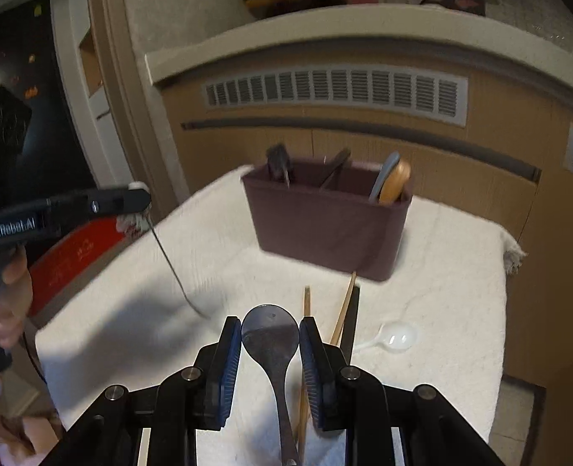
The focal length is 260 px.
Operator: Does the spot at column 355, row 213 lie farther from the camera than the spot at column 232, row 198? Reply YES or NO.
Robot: NO
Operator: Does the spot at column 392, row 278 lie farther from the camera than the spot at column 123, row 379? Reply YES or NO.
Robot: YES
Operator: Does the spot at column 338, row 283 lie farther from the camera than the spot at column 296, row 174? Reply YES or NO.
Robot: NO
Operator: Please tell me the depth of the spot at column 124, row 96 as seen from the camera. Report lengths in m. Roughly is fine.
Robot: about 0.57 metres
